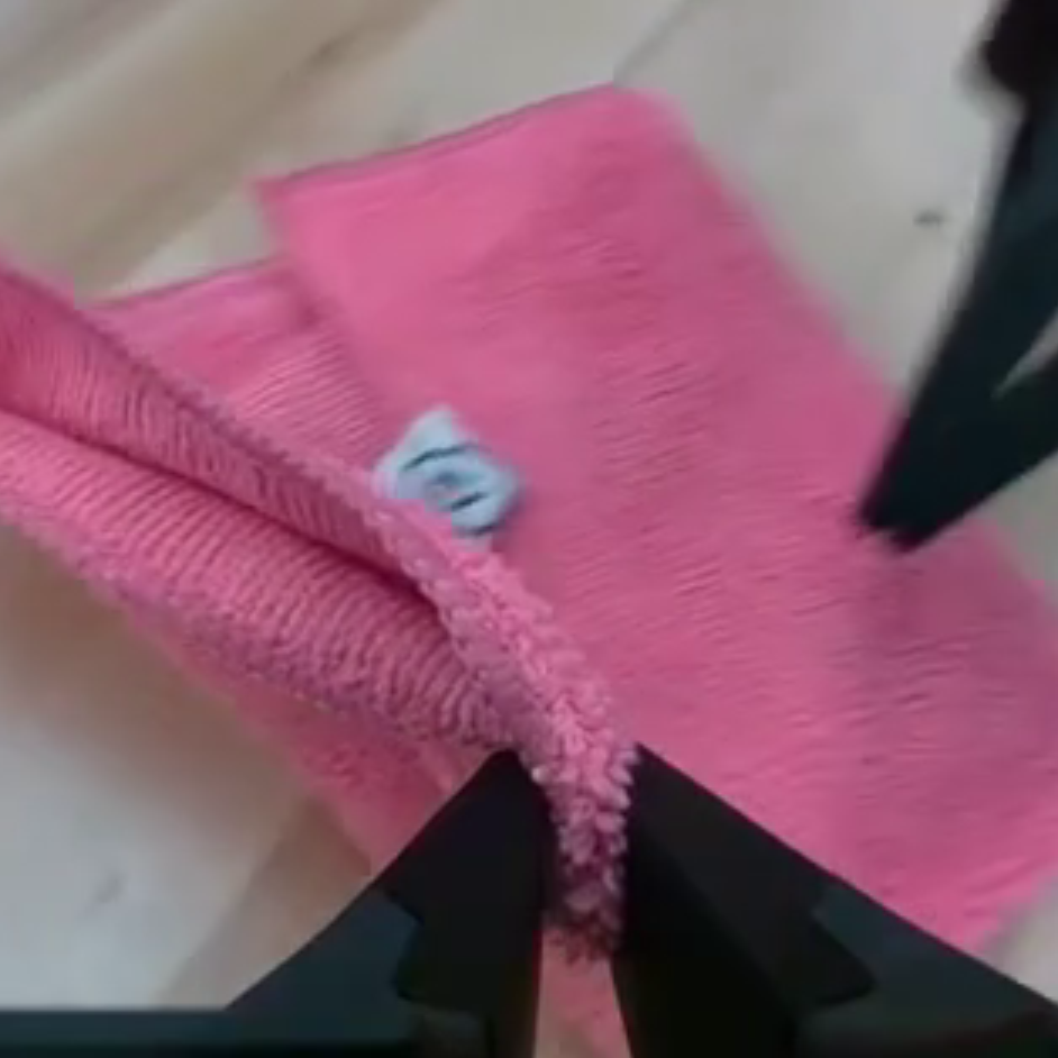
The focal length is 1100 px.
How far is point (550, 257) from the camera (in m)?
0.218
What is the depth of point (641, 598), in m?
0.186
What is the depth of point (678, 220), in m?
0.226
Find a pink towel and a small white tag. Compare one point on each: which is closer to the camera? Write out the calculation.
Pink towel: pixel (523, 277), depth ≈ 21.5 cm
Small white tag: pixel (439, 473), depth ≈ 18.8 cm
Depths: 18.8 < 21.5
Closer to the camera: small white tag
